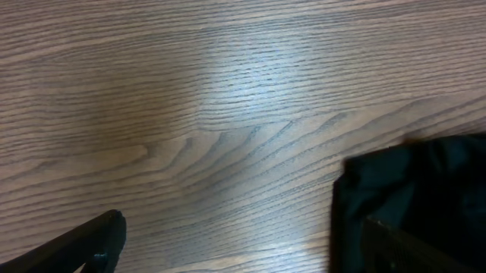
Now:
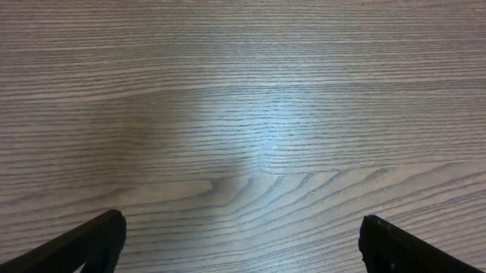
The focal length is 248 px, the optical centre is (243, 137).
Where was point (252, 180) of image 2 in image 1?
[191, 139]
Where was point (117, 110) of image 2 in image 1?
[21, 76]
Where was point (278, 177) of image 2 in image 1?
[220, 133]
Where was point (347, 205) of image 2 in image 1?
[302, 157]
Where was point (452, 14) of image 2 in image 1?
out of view
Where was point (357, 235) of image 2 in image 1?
[314, 187]
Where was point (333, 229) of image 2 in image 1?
[289, 183]
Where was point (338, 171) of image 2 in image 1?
[289, 121]
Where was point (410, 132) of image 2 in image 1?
[371, 69]
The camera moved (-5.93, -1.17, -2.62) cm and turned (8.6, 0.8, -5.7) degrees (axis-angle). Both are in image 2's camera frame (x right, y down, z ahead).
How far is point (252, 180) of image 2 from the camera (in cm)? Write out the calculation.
In image 1: (191, 139)
Lens distortion: small
Without the rotation = (191, 139) rotated by (-8.6, -0.8, 5.7) degrees = (185, 171)
Disparity in x = 185 − 252 = -67 px
Pixels from centre = 185 − 243 = -58 px
Depth = (focal length × move right − pixels from centre × move ahead) ÷ disparity = (248 × (-5.93) − (-58) × (-2.62)) ÷ (-67) = (-1470.64 − 151.96) ÷ (-67) = -1622.6 ÷ (-67) = 24.2 cm
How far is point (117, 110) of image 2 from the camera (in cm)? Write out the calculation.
In image 1: (21, 76)
Lens distortion: small
Without the rotation = (21, 76) rotated by (-8.6, -0.8, 5.7) degrees = (27, 93)
Disparity in x = 27 − 117 = -90 px
Pixels from centre = 27 − 243 = -216 px
Depth = (focal length × move right − pixels from centre × move ahead) ÷ disparity = (248 × (-5.93) − (-216) × (-2.62)) ÷ (-90) = (-1470.64 − 565.92) ÷ (-90) = -2036.56 ÷ (-90) = 22.6 cm
